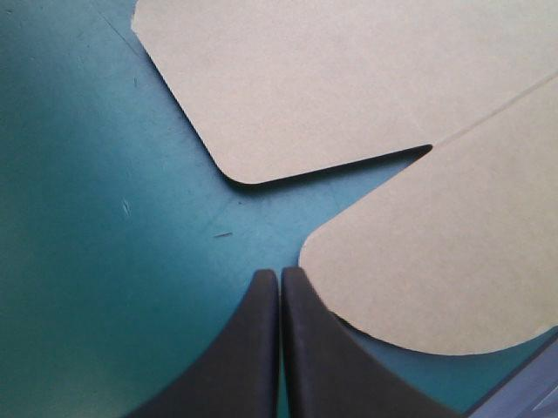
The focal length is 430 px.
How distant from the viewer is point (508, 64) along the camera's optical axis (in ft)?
0.820

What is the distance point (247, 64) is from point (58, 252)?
0.462 ft

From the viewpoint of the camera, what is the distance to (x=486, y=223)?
22.4 cm

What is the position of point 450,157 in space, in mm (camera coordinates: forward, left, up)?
(234, -94, 16)

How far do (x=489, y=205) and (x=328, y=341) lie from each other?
179mm

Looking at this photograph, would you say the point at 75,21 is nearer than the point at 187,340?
No

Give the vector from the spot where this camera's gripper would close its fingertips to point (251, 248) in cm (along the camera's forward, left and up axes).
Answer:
(9.7, 1.4, 0.1)

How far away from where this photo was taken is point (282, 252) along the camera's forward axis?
217 millimetres

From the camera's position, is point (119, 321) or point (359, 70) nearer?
point (119, 321)

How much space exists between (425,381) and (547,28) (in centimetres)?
21.3

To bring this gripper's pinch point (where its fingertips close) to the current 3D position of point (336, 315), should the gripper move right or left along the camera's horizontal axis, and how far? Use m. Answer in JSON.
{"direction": "right", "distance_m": 0.028}

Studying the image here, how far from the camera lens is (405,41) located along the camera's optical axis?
0.253 meters

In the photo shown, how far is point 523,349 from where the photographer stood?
207mm

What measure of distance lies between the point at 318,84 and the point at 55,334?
0.605ft

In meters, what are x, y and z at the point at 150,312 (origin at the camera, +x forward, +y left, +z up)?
(0.208, 0.060, -0.060)

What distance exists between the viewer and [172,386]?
0.067 m

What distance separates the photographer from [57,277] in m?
0.211

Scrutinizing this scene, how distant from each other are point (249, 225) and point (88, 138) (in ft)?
0.324

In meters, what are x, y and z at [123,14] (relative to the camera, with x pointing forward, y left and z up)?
(0.254, 0.089, 0.101)

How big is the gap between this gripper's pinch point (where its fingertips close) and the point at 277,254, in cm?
9.7

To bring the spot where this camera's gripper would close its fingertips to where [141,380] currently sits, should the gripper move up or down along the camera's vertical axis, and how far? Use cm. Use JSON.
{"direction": "down", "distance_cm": 5.7}

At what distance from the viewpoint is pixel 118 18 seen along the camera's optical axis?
0.253m

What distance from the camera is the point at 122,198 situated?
22.3 cm

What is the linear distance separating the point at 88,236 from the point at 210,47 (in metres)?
0.124
